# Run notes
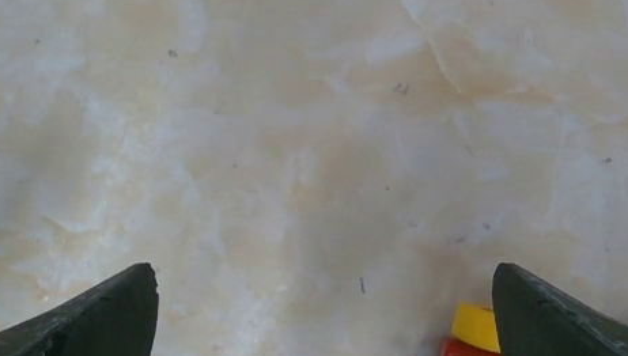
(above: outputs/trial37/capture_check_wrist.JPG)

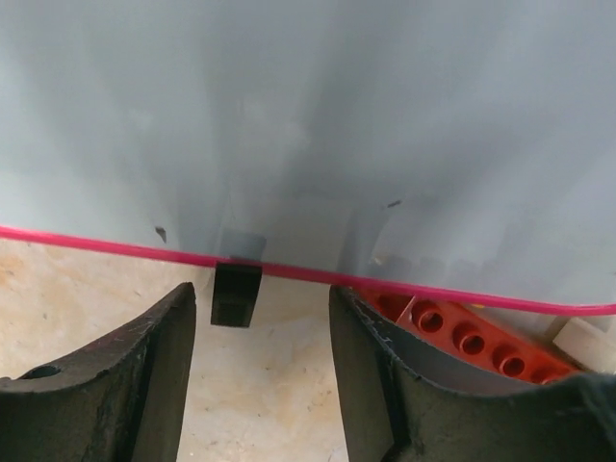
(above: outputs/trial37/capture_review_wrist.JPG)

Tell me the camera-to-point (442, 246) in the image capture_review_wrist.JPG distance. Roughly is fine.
159 millimetres.
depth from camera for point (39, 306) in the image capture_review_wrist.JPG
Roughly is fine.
155 millimetres.
